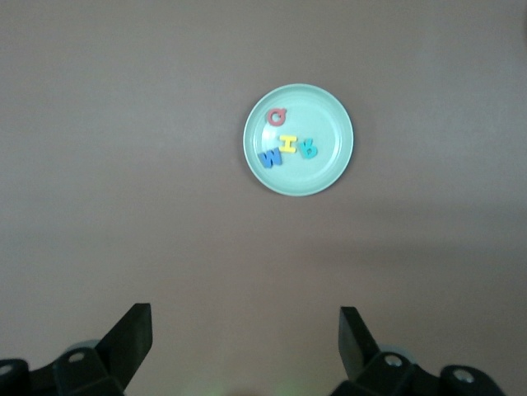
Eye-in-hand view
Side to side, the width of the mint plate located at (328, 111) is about 20 cm.
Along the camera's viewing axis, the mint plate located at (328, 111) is 58 cm out.
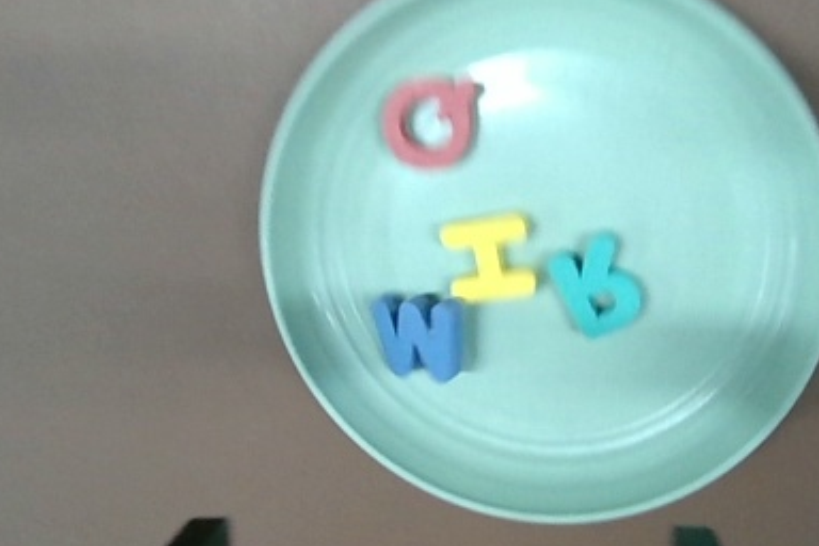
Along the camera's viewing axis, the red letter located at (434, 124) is 30 cm out.
